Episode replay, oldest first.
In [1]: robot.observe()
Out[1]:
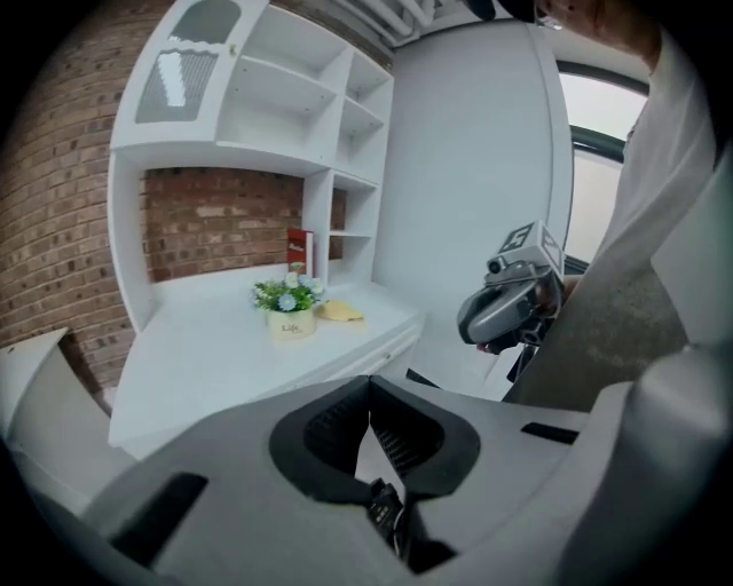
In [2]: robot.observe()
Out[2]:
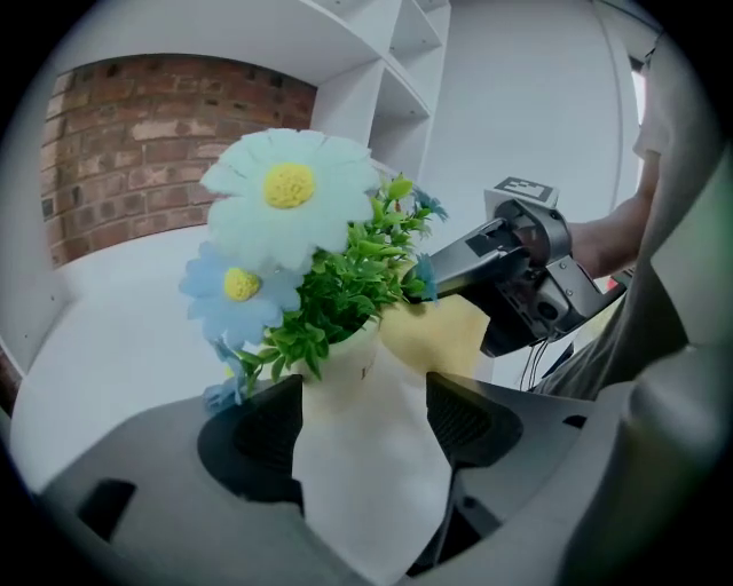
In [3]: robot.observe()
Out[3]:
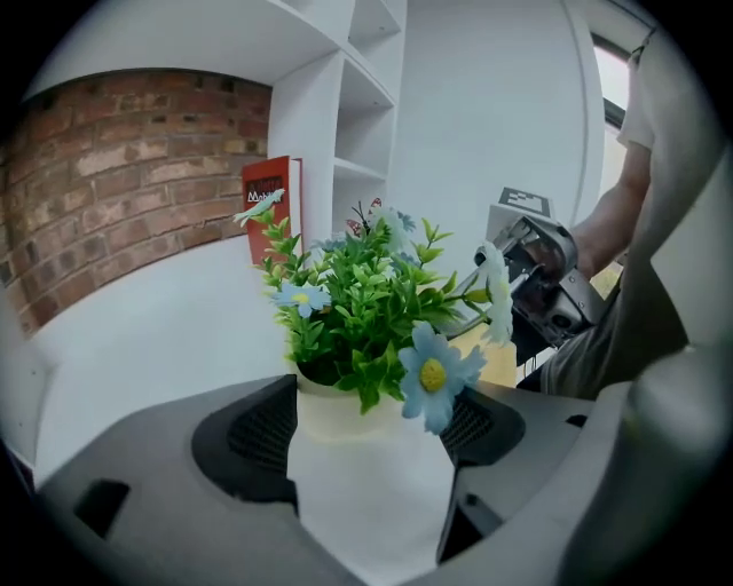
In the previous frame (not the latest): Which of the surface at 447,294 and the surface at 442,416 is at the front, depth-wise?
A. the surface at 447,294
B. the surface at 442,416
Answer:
B
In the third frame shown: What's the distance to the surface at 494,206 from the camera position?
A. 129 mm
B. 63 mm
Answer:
A
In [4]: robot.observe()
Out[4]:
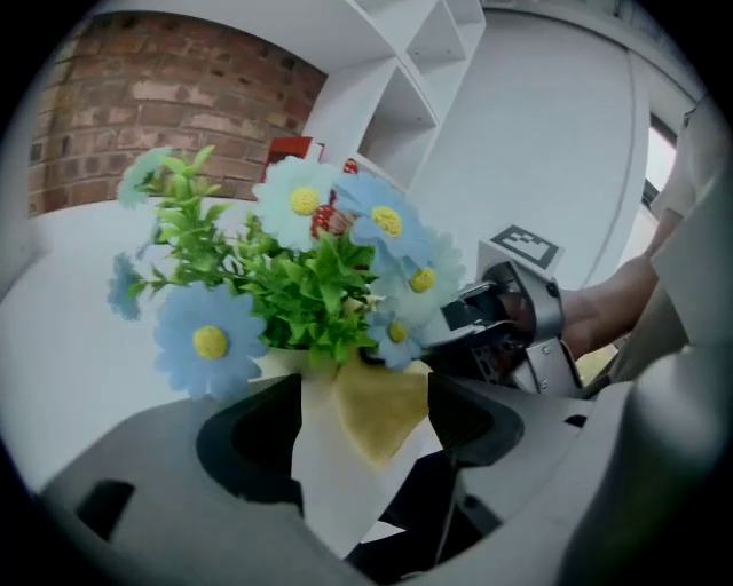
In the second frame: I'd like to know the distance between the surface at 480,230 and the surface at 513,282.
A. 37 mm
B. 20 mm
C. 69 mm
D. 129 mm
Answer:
C
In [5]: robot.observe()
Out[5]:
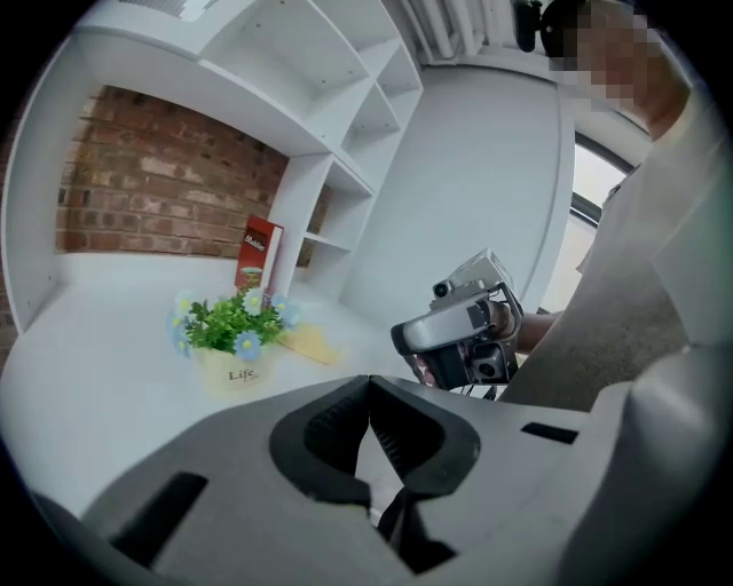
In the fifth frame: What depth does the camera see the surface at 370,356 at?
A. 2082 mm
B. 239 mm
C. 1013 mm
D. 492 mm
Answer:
D
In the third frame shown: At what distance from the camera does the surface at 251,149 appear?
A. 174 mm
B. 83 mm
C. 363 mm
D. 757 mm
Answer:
C
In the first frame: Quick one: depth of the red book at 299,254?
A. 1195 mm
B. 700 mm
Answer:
B
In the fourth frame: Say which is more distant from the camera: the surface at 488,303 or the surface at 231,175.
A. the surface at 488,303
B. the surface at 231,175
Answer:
B
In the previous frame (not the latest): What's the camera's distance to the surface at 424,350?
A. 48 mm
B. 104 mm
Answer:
B
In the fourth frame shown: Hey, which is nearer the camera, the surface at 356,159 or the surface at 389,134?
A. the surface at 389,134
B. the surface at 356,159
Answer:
B
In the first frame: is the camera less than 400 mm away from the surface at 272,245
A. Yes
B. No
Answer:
B
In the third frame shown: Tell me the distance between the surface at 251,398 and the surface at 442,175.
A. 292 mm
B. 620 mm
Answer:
B
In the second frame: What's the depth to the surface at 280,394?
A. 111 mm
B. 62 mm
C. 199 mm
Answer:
B
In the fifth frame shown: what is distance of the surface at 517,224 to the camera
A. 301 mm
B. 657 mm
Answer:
B
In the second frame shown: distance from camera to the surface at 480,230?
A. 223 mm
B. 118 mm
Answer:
B
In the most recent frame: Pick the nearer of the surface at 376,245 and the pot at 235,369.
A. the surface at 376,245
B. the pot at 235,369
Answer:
B
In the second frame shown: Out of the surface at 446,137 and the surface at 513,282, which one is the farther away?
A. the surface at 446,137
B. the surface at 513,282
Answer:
A
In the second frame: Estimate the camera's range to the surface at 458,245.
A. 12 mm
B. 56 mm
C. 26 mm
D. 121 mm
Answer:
D
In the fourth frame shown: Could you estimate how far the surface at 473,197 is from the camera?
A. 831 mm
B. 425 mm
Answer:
B
